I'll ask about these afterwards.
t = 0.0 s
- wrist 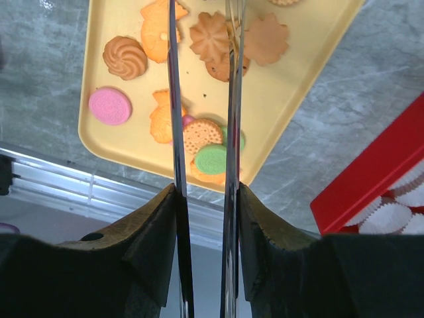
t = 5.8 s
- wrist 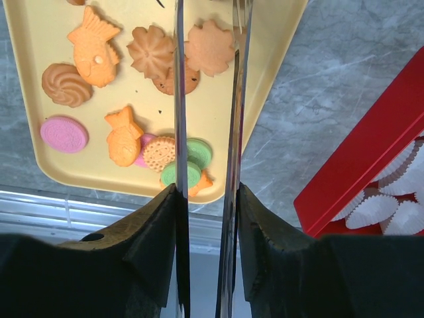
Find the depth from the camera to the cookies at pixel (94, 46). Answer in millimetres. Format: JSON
{"value_mm": 211}
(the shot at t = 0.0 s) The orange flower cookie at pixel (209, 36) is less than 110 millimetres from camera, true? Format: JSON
{"value": false}
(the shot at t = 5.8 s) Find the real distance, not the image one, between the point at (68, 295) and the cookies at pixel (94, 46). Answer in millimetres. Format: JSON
{"value_mm": 214}
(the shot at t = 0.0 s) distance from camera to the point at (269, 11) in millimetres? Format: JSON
{"value_mm": 236}
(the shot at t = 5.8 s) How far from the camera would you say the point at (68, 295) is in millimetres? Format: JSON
{"value_mm": 46}
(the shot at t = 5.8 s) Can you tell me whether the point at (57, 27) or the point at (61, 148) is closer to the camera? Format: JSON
{"value": "point at (57, 27)"}
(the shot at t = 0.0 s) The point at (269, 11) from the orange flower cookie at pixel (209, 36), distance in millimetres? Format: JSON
{"value_mm": 60}
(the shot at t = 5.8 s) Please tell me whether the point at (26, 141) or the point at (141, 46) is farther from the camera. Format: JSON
{"value": "point at (26, 141)"}
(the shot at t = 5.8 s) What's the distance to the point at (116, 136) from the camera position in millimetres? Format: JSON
{"value_mm": 262}
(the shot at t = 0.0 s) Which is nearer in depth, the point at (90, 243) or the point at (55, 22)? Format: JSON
{"value": "point at (90, 243)"}
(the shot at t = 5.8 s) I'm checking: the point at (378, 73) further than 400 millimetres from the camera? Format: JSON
{"value": false}
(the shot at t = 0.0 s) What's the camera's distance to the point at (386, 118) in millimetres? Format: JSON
{"value_mm": 305}
